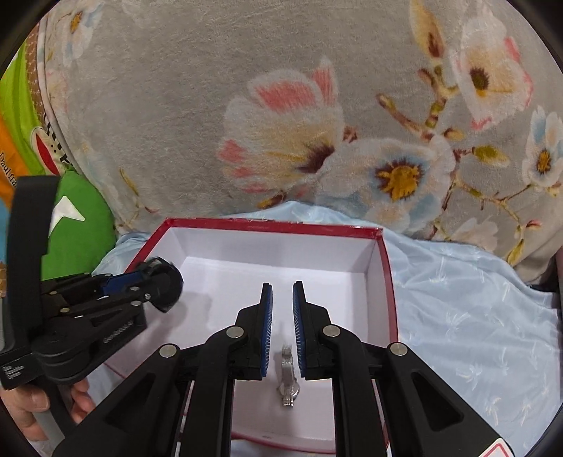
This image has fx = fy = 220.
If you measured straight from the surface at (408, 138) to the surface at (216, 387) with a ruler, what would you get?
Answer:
11.5 in.
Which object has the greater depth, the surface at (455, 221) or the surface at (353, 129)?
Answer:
The surface at (455, 221).
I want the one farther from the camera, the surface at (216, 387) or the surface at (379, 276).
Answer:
The surface at (379, 276).
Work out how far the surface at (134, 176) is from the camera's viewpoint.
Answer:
13.1 in.
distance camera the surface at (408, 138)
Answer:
8.6 in.
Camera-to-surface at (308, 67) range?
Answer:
7.2 in.
